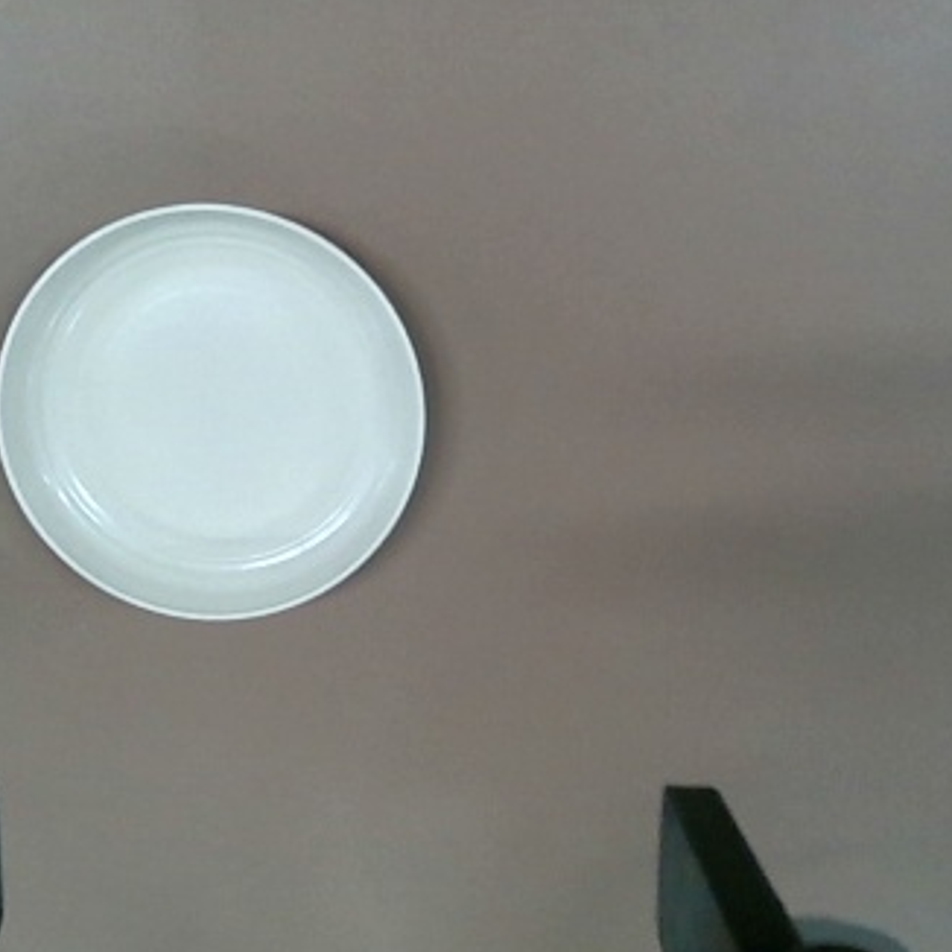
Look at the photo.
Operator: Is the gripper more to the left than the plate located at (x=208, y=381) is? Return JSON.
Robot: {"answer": false}
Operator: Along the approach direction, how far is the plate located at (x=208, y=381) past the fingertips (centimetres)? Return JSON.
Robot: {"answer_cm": 38.0}
